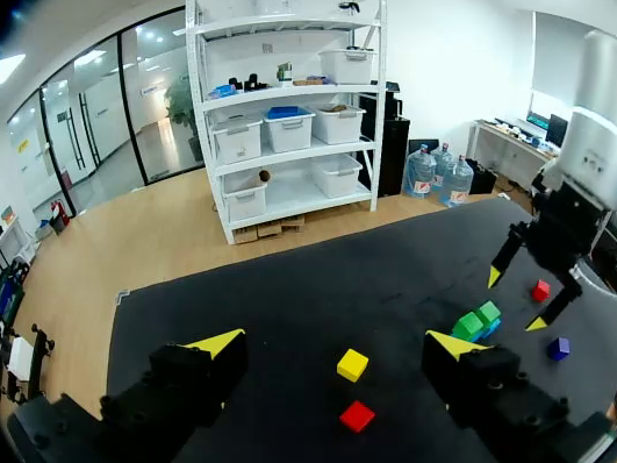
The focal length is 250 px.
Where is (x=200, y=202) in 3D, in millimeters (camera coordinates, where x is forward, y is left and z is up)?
(2250, 1073, 288)

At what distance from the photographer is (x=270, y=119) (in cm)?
134.9

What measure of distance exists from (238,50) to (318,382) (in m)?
1.90

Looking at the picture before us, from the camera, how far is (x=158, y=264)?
160.5cm

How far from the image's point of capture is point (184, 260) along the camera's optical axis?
1.63 m

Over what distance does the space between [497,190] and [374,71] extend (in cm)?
189.9

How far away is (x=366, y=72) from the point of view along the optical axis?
48.99 inches

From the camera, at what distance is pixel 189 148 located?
2.77 meters

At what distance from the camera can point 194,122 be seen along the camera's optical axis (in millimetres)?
2593

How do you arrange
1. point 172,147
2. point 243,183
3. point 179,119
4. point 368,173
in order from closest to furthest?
point 243,183 → point 368,173 → point 179,119 → point 172,147

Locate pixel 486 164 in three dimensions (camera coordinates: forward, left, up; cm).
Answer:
(244.8, -224.4, 90.5)

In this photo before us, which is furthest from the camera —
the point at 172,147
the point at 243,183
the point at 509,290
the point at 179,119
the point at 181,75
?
the point at 172,147

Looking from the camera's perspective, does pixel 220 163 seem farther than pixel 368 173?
No

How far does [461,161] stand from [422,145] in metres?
0.41

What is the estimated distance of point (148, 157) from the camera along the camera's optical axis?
8.585 feet

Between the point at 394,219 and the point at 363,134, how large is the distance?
0.73 metres

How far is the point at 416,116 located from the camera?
194.9 cm

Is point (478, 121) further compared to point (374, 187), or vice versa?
point (478, 121)

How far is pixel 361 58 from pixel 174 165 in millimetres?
2661

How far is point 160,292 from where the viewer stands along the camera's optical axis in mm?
422

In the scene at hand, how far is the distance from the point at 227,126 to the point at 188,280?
118.3 cm

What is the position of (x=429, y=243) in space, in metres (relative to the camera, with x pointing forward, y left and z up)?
(0.492, -0.265, -0.025)

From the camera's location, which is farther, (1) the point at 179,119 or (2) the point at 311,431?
(1) the point at 179,119
